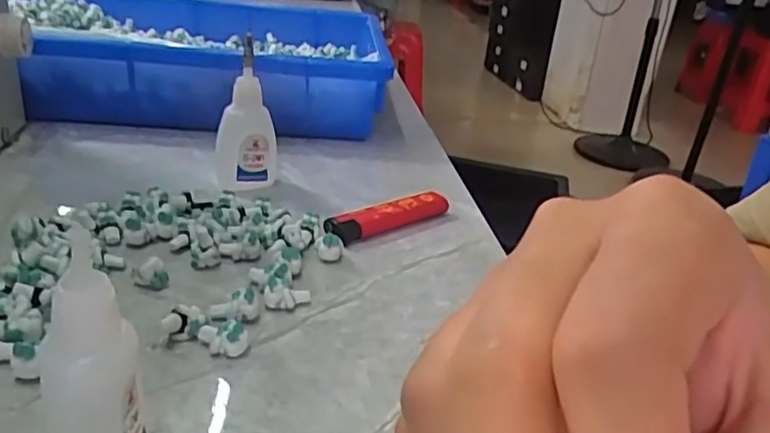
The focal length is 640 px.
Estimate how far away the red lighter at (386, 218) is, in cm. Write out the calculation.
Opposite edges: (326, 232), (442, 195)
Physical size: about 6.8 cm
Apparent size = sqrt((442 - 326)^2 + (232 - 195)^2) = 122 px
Distance from the camera = focal length * physical size / apparent size = 640 * 6.8 / 122 = 35.7 cm
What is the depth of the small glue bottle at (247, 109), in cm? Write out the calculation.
Opposite edges: (247, 32), (255, 189)
Physical size: about 9.0 cm
Apparent size = sqrt((255 - 247)^2 + (189 - 32)^2) = 157 px
Distance from the camera = focal length * physical size / apparent size = 640 * 9.0 / 157 = 36.7 cm
